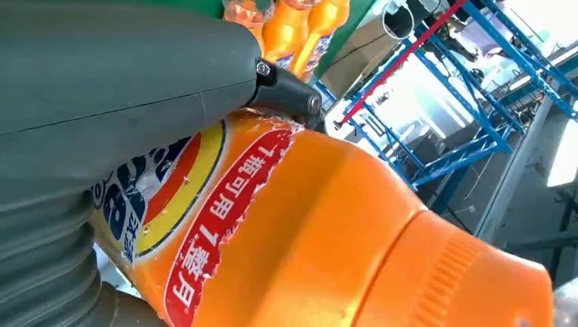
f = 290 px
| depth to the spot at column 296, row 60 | 22.6 inches |
